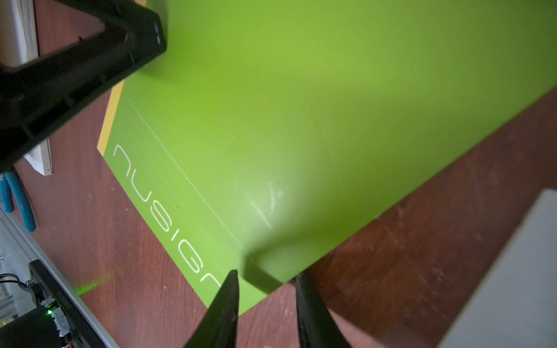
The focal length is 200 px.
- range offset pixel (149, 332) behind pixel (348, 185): 10 cm.
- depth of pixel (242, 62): 8 cm.
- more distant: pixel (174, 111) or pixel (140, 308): Pixel (140, 308).
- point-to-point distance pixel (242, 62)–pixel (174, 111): 5 cm.
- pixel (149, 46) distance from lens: 9 cm.
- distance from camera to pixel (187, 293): 14 cm.
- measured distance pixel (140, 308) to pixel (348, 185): 21 cm.
